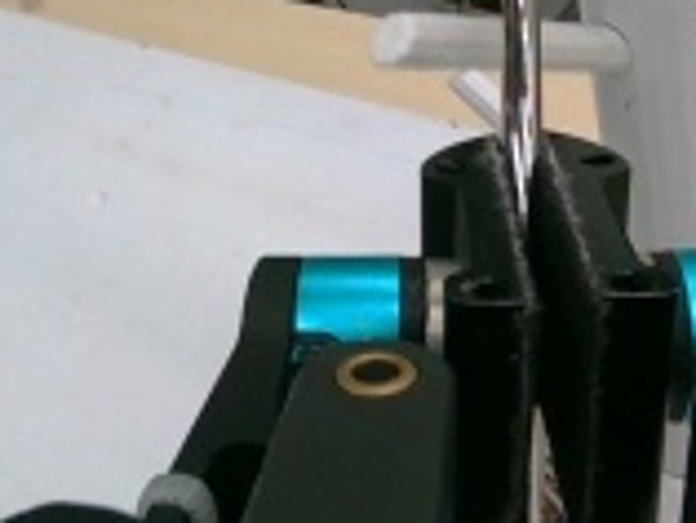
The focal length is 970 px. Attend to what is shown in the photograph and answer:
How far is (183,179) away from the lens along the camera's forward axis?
1.320 feet

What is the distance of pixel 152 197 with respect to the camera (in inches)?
15.75

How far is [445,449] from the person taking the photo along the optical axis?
6.4cm

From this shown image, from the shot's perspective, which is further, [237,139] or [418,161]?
[237,139]

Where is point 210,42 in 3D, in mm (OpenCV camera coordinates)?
(-74, -120, 524)

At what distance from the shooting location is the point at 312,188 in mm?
373

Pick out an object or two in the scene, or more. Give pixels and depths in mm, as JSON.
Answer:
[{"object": "short white peg", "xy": [467, 46], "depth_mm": 104}]

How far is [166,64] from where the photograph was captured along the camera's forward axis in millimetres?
477

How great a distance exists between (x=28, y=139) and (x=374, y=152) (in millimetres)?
182

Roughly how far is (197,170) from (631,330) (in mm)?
340

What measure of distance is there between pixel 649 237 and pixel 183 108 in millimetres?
305

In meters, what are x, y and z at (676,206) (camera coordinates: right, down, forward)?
(0.060, -0.010, 0.171)

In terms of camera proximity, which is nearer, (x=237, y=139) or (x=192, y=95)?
(x=237, y=139)

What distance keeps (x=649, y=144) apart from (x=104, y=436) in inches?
8.36

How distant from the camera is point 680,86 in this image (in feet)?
0.505

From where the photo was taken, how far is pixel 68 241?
39.5cm

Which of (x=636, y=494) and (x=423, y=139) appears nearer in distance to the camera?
(x=636, y=494)

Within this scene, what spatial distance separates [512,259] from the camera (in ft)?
0.287
